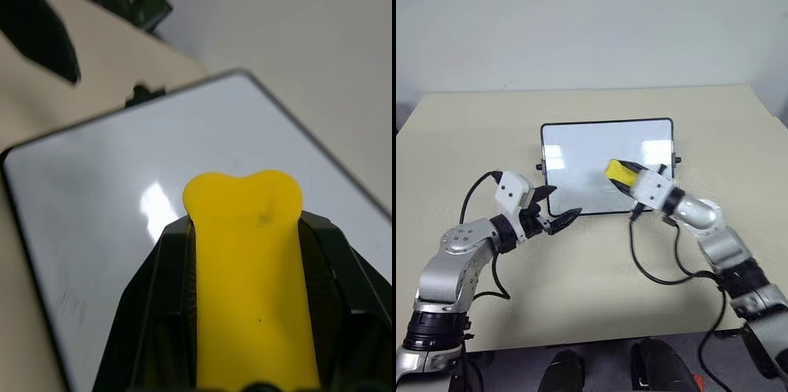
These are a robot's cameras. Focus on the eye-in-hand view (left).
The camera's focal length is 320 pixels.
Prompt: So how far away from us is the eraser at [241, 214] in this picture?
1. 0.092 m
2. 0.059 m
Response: 1

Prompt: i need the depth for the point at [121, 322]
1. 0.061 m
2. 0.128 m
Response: 1

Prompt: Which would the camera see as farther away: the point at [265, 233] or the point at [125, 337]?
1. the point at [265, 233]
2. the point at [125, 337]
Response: 1

